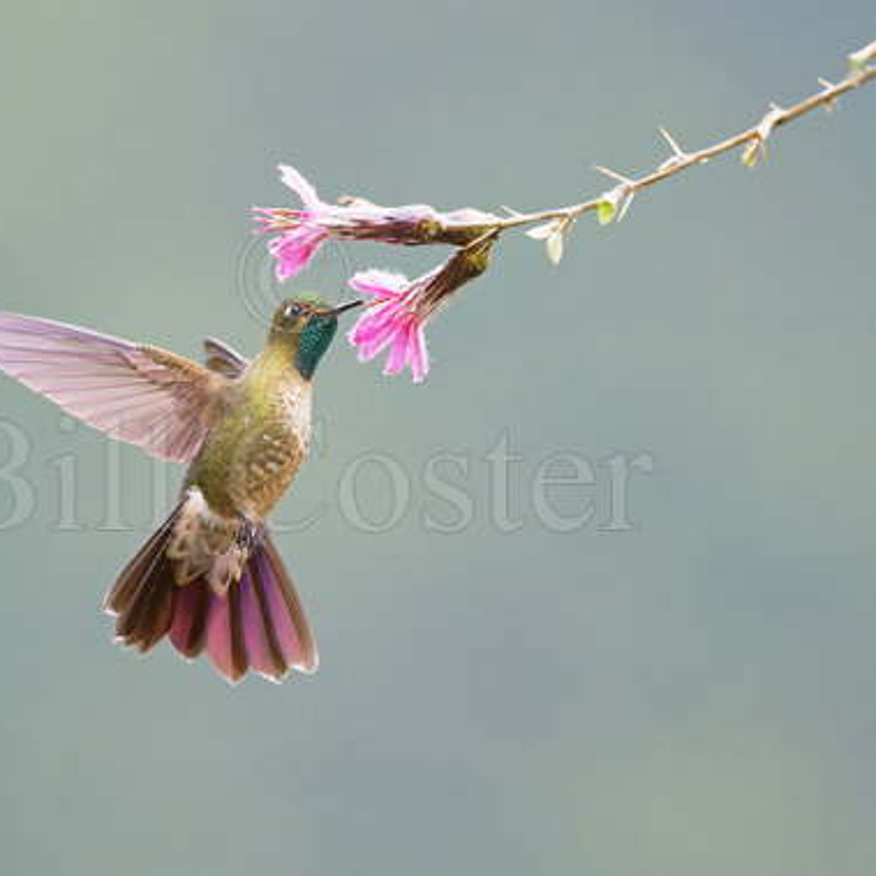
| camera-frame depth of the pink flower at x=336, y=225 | 0.37 m |
